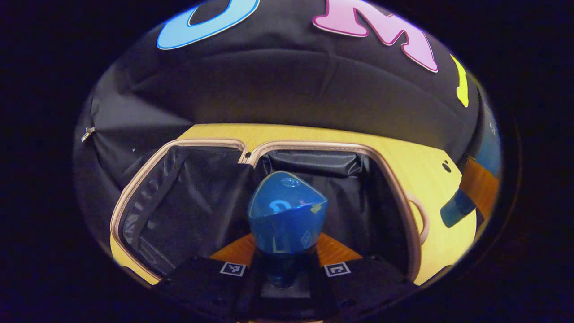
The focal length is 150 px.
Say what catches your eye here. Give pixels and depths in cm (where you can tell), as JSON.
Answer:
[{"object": "open suitcase", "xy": [189, 202], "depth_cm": 20.4}, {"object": "blue bottle", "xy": [287, 217], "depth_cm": 7.6}, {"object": "wooden table", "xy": [430, 179]}]

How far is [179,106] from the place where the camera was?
29.8cm

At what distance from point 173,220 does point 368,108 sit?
0.475 m

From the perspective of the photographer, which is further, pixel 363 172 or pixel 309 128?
pixel 309 128

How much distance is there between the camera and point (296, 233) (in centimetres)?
8.0

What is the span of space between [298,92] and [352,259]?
12.48 inches

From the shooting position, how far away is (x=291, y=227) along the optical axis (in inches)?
3.09

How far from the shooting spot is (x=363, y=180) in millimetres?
239

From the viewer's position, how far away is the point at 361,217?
0.636 ft

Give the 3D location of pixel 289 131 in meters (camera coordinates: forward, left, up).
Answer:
(0.349, -0.007, 0.092)

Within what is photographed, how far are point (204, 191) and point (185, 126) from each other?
0.319m

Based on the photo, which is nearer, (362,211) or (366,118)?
(362,211)

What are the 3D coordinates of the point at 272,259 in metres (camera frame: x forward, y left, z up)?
(0.082, 0.010, -0.078)

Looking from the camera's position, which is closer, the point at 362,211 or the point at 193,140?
the point at 362,211

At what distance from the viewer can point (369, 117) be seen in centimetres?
29.6

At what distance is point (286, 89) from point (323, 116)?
0.115 meters

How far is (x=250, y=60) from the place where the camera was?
204 mm

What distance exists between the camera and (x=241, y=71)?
8.94 inches
